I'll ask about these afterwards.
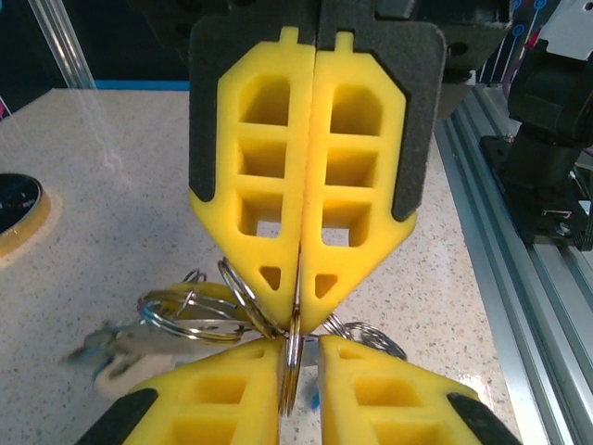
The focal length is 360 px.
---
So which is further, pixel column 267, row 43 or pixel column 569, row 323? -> Pixel column 569, row 323
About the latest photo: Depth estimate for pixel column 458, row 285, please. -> Approximately 31.3 cm
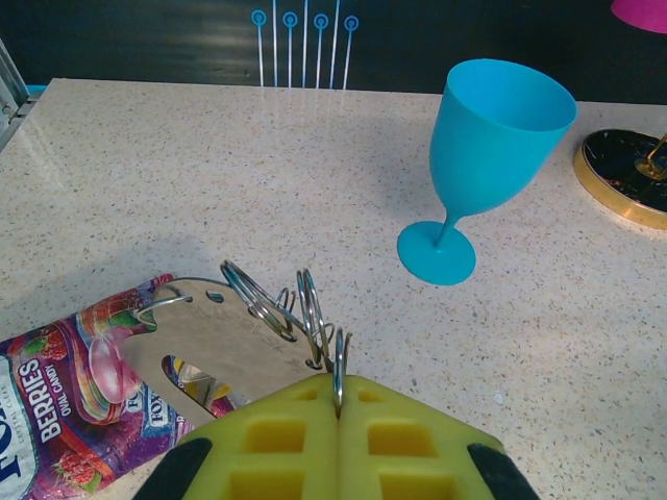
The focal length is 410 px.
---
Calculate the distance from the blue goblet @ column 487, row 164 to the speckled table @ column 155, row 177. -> Approximately 32.5 cm
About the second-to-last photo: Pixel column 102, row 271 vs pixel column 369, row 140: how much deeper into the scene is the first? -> Approximately 26.7 cm
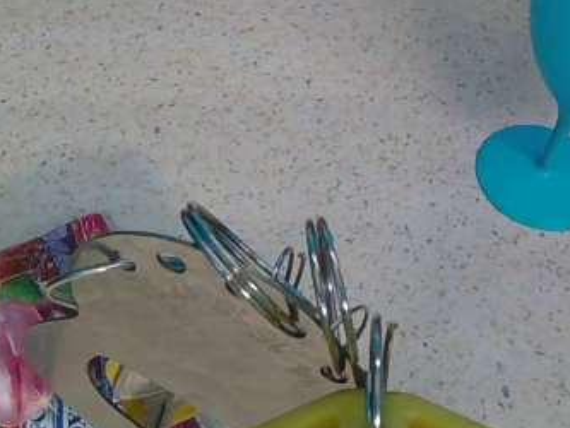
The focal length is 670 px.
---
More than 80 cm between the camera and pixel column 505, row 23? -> No
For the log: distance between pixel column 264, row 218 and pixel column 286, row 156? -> Approximately 4.3 cm
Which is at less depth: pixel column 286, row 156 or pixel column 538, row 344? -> Pixel column 538, row 344
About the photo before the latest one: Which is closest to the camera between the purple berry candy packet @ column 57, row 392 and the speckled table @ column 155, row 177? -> The purple berry candy packet
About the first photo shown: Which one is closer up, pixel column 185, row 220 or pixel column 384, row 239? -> Pixel column 384, row 239
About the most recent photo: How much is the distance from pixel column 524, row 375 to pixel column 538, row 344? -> Approximately 1.8 cm
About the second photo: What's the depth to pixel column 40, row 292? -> Approximately 32.6 cm
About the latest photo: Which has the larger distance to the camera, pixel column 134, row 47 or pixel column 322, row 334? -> Pixel column 134, row 47
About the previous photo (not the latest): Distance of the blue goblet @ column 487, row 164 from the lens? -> Approximately 25.4 cm
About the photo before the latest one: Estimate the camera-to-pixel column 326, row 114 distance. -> Approximately 51.3 cm
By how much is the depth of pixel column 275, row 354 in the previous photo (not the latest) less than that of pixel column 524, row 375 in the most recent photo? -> 19.0 cm
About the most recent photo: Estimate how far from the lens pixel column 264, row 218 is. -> Approximately 35.3 cm
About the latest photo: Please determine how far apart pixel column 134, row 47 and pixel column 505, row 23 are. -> Approximately 24.9 cm
